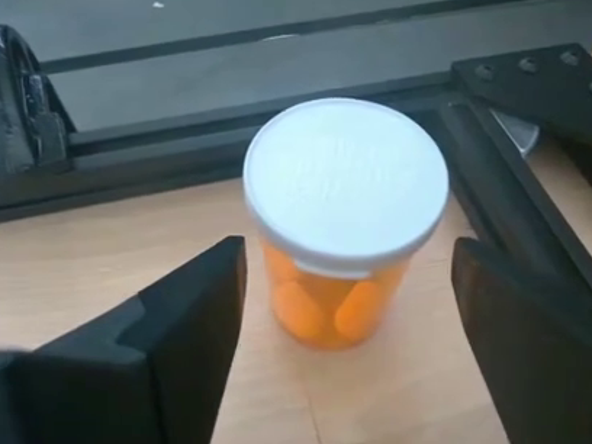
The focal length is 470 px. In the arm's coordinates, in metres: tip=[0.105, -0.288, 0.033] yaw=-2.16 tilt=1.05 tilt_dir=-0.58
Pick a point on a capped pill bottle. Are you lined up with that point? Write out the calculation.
Capped pill bottle: at (346, 222)
Spot straight below the gripper: (352, 265)
Gap right in the picture ≈ -0.002 m
Gap up in the picture ≈ 0.002 m
Picture right, in the arm's axes = (cos(yaw), sin(yaw)) = (cos(-2.16), sin(-2.16)) = (-0.556, -0.831)
Picture up, in the arm's axes = (-sin(yaw), cos(yaw)) = (0.831, -0.556)
Move = gap right × picture right + gap up × picture up = -0.002 × (-0.556, -0.831) + 0.002 × (0.831, -0.556) = (0.003, 0.001) m
New position = tip + move = (0.105, -0.288) + (0.003, 0.001) = (0.108, -0.287) m
Length of the move = √(0.003² + 0.001²) = 0.003 m
Lined up (within 0.02 m)? 0.003 < 0.02, so yes
